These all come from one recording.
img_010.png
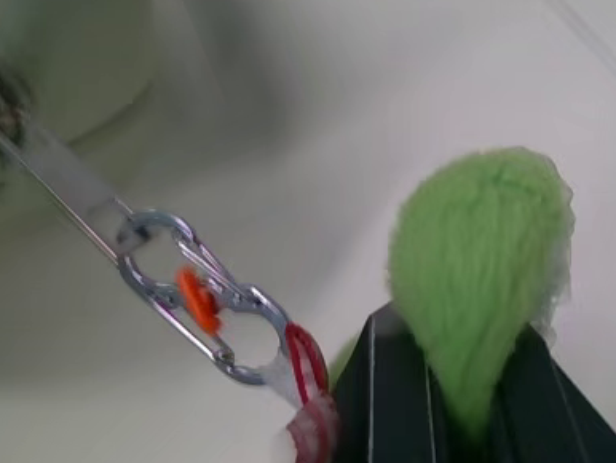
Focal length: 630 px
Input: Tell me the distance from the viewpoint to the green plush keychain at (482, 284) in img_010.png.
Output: Seen from the camera, the green plush keychain at (482, 284) in img_010.png lies at a depth of 2.7 inches.
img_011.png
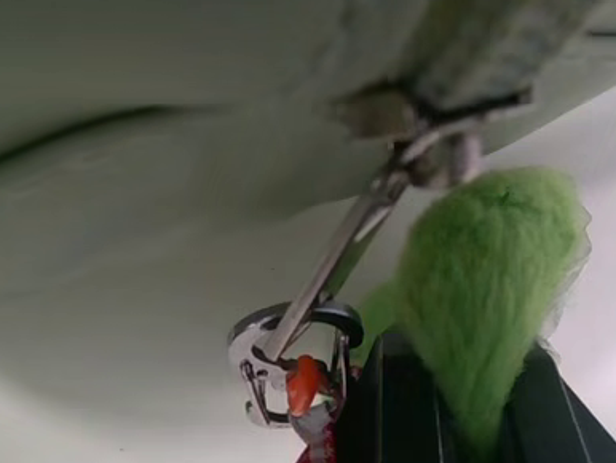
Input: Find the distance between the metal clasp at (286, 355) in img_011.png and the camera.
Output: The scene depth at the metal clasp at (286, 355) in img_011.png is 3.8 inches.
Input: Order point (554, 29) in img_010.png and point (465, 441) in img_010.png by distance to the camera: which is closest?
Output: Of point (554, 29) in img_010.png and point (465, 441) in img_010.png, the lower depth value goes to point (465, 441) in img_010.png.
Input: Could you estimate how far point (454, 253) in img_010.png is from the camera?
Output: The scene depth at point (454, 253) in img_010.png is 2.8 inches.
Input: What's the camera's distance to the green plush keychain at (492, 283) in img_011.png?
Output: Judging by eye, the green plush keychain at (492, 283) in img_011.png is 2.6 inches from the camera.
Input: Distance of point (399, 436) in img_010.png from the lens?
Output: The picture puts point (399, 436) in img_010.png at a depth of 2.3 inches.
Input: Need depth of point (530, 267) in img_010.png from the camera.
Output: The z-distance from the camera to point (530, 267) in img_010.png is 2.8 inches.
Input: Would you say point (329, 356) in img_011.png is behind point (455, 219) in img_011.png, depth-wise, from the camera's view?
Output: Yes.
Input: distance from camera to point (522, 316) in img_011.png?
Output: The camera is separated from point (522, 316) in img_011.png by 2.6 inches.
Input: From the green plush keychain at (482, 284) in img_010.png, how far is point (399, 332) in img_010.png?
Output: The Euclidean distance from the green plush keychain at (482, 284) in img_010.png to point (399, 332) in img_010.png measures 0.4 inches.
